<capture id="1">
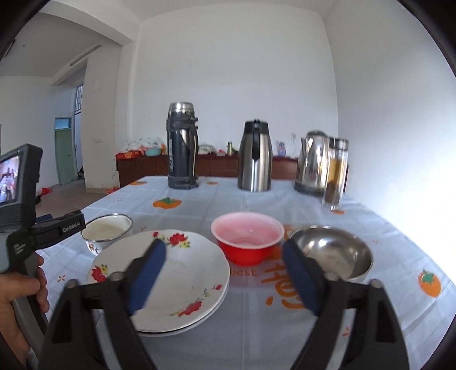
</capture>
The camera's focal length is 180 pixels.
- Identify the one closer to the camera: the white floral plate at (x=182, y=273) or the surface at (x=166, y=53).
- the white floral plate at (x=182, y=273)
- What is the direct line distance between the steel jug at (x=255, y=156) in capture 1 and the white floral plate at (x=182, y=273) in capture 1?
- ~44.0 cm
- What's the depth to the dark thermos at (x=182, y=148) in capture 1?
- ~60.7 cm
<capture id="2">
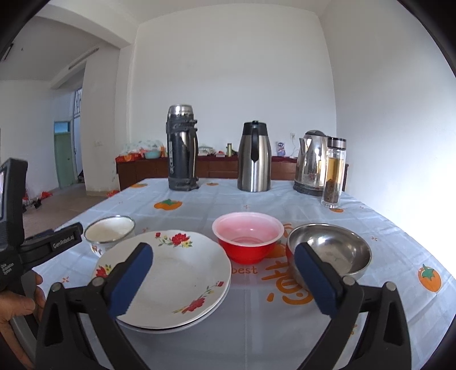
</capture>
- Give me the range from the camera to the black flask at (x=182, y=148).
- ~61.4 cm
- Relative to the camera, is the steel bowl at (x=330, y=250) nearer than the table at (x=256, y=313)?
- no
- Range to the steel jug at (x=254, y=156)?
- ~56.5 cm
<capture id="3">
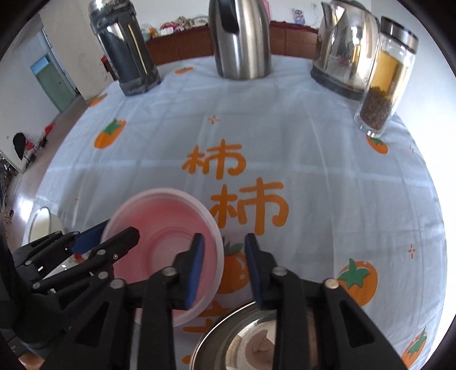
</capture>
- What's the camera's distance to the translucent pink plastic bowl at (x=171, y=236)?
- ~16.7 cm
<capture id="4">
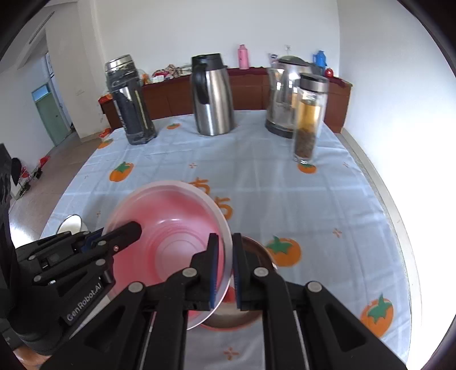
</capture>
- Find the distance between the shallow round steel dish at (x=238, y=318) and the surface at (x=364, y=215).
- ~31.7 cm
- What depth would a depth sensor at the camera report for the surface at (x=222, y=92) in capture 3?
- ~29.7 cm
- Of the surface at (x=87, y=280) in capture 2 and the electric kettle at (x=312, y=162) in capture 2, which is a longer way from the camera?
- the electric kettle at (x=312, y=162) in capture 2
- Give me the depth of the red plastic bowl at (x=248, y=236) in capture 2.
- ~31.5 cm
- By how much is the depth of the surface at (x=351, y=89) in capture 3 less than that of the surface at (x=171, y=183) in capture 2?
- 41.8 cm
